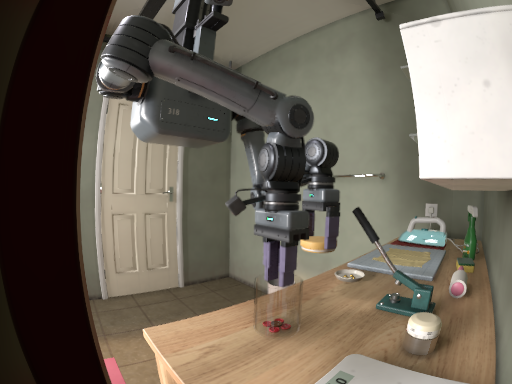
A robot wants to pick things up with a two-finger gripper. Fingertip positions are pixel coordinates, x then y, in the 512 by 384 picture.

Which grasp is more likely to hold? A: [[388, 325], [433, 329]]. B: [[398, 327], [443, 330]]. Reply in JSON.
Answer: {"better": "B", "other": "finger_hits_object"}

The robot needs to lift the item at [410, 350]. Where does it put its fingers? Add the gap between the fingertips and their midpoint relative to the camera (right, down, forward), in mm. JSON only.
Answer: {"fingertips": [[400, 329], [444, 337]], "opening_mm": 83, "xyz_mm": [279, 238, 307]}

